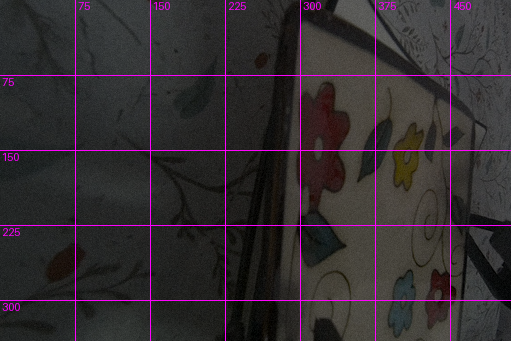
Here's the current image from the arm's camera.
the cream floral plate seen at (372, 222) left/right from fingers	4.2 centimetres right
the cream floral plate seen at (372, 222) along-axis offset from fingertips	5.1 centimetres
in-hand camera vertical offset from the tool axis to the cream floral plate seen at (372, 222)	0.2 centimetres up
